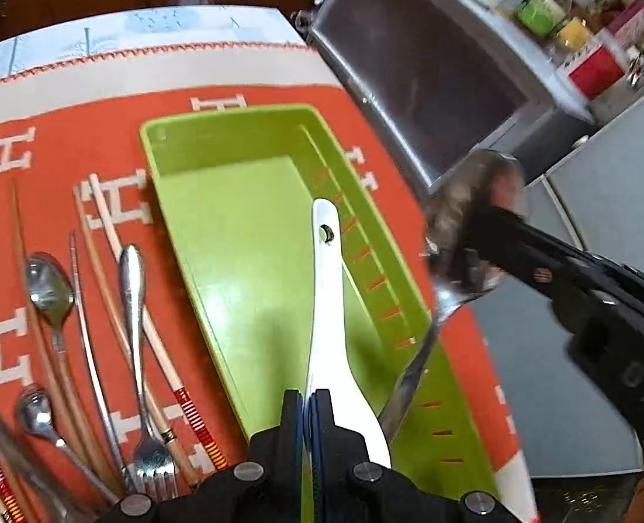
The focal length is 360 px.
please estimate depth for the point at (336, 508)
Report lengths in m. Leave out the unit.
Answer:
0.066
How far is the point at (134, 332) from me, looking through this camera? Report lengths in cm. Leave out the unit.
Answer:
16.8
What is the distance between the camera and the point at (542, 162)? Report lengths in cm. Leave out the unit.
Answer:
53.8
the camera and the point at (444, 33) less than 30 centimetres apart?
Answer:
nope
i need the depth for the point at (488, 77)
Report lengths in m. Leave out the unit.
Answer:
0.519
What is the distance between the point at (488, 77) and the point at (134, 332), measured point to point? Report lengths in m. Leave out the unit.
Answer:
0.637
